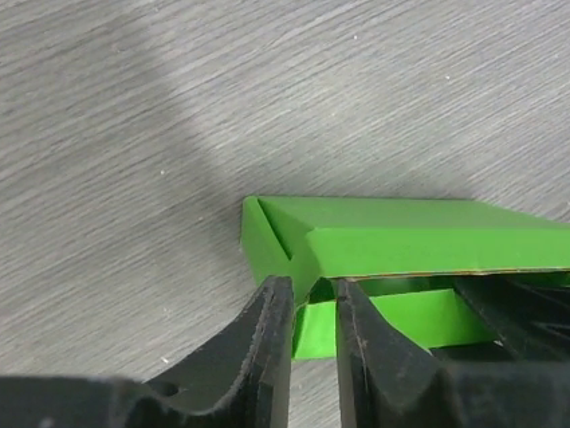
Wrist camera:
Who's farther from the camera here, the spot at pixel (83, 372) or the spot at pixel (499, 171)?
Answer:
The spot at pixel (499, 171)
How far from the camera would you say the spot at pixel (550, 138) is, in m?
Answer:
0.284 m
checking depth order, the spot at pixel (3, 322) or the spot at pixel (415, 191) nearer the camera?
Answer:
The spot at pixel (3, 322)
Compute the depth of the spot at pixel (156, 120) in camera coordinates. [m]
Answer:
0.224 m
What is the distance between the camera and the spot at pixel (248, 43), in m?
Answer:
0.229 m
